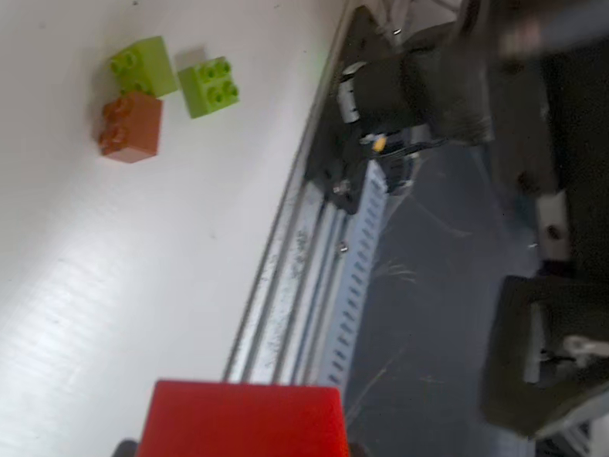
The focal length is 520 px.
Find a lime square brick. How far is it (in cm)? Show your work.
Pixel: (143, 66)
Endpoints: (116, 80), (170, 61)
Apparent span = sqrt((170 - 116)^2 + (80 - 61)^2) = 57 px
Actual span ≈ 3.4 cm
Distance = focal length * actual span / apparent span = 520 * 3.4 / 57 = 31.0 cm
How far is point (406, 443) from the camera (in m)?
0.483
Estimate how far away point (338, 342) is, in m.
0.430
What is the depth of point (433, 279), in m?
0.562
